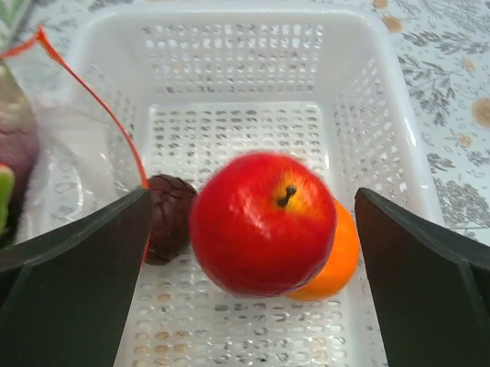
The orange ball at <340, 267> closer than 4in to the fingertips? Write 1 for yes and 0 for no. 0
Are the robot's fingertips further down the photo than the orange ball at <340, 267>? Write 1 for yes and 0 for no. 0
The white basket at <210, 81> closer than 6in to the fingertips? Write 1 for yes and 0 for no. 0
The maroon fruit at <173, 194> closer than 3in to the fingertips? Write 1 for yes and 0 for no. 0
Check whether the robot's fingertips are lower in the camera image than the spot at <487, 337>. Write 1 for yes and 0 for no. 0
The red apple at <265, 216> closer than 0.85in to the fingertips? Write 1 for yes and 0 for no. 1
